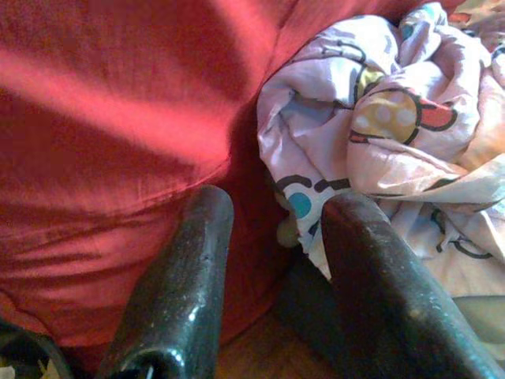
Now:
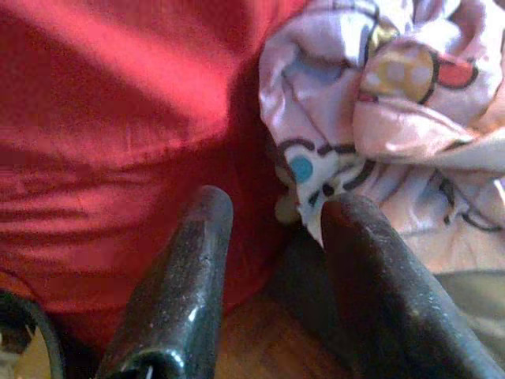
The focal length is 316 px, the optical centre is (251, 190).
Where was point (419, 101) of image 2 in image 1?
[405, 142]
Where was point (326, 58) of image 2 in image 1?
[319, 99]
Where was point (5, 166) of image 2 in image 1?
[31, 221]
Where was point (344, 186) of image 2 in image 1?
hidden
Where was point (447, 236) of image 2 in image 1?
[440, 263]
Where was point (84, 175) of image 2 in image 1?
[100, 222]
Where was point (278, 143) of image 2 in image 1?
[276, 180]
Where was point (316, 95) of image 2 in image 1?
[310, 134]
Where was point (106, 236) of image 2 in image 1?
[117, 273]
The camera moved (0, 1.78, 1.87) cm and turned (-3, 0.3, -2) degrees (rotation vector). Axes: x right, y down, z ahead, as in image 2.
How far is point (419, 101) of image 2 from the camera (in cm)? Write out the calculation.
Match in image 1: (405, 142)
Lens distortion: small
With the camera's turn undone = (405, 142) rotated by (3, -0.3, 2) degrees = (406, 131)
Shift in y = 131 - 101 = 30 px
Pixels from centre = 131 - 190 = -59 px
Depth = (focal length · move down - pixels from centre · move ahead) / shift = (316 · 1.78 - (-59) · 1.87) / 30 = (562.48 - (-110.33)) / 30 = 672.81 / 30 = 22.4 cm
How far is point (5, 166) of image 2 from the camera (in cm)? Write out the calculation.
Match in image 1: (31, 221)
Lens distortion: small
With the camera's turn undone = (31, 221) rotated by (3, -0.3, 2) degrees = (29, 197)
Shift in y = 197 - 166 = 31 px
Pixels from centre = 197 - 190 = 7 px
Depth = (focal length · move down - pixels from centre · move ahead) / shift = (316 · 1.78 - 7 · 1.87) / 31 = (562.48 - 13.09) / 31 = 549.39 / 31 = 17.7 cm
